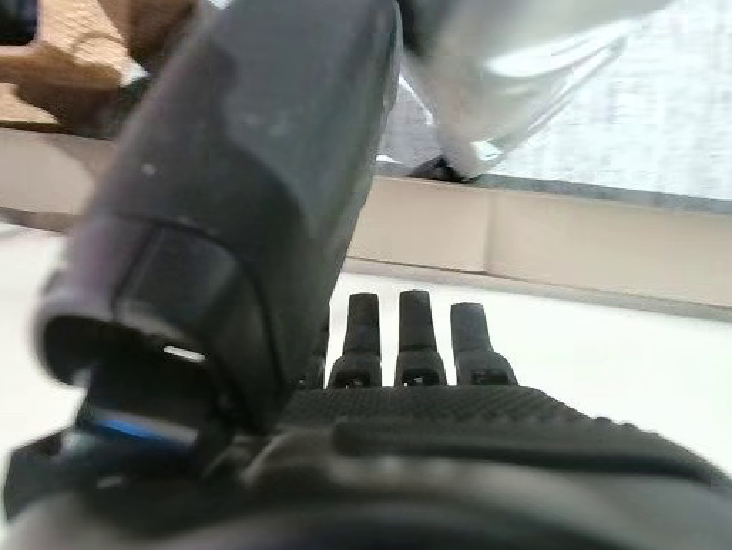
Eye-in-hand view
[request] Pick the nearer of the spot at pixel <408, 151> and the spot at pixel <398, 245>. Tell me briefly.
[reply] the spot at pixel <398, 245>
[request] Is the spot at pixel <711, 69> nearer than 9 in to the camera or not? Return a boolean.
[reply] false
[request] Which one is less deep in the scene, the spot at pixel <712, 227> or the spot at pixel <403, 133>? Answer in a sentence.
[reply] The spot at pixel <712, 227> is nearer.
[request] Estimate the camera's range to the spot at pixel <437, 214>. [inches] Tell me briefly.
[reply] 14.8 in from the camera.
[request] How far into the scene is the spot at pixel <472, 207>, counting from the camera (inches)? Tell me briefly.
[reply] Estimated at 14.7 in.
